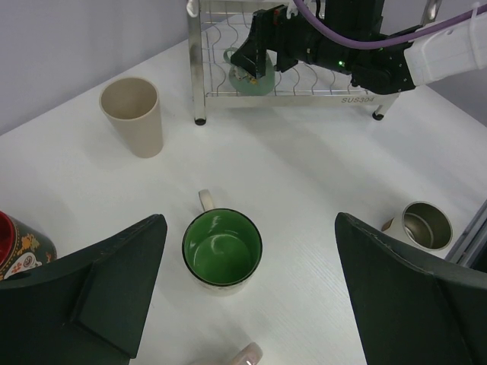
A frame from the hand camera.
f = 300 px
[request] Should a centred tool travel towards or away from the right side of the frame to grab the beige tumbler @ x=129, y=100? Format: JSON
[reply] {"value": "away from"}
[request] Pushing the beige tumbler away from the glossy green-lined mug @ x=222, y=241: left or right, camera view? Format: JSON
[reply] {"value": "left"}
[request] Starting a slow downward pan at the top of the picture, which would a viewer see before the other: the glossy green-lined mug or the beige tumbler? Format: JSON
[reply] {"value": "the beige tumbler"}
